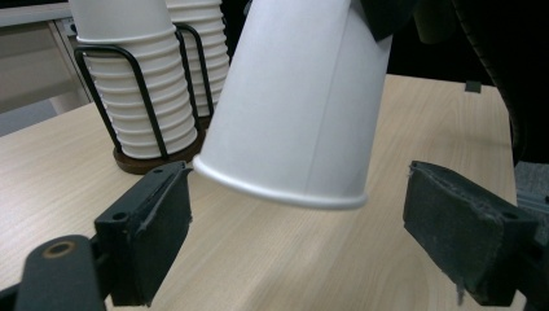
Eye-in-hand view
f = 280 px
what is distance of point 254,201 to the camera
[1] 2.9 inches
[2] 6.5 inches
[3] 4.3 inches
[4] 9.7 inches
[4]
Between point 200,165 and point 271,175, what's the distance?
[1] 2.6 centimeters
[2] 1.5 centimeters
[1]
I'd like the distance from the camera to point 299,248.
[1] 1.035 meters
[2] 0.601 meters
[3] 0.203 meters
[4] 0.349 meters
[3]
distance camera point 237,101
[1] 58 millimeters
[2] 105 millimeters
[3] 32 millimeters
[2]
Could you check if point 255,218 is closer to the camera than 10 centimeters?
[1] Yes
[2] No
[2]
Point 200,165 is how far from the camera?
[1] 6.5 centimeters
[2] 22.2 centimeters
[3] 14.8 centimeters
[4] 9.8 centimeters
[4]
